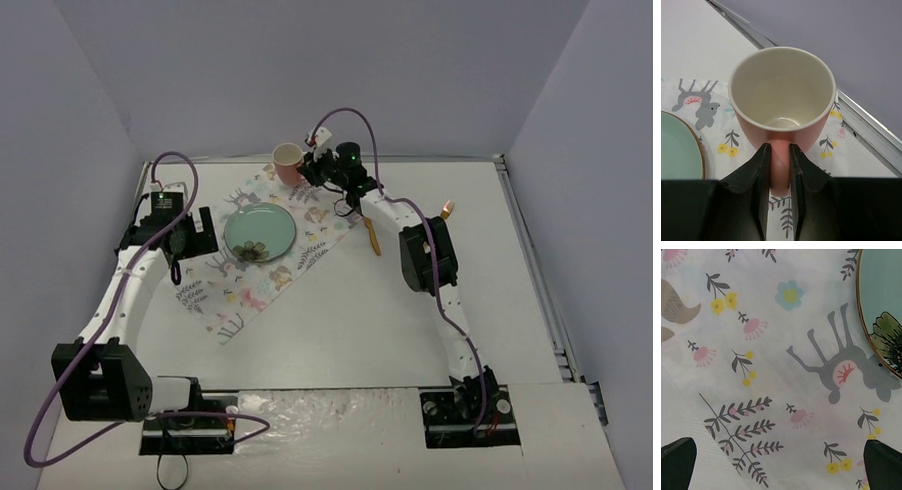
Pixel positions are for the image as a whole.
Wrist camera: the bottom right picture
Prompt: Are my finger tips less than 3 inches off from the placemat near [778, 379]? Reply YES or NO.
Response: NO.

